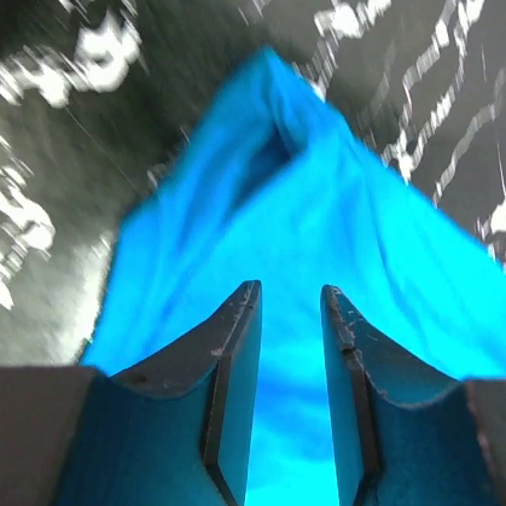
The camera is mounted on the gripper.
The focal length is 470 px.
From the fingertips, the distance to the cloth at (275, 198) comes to 0.077 metres.
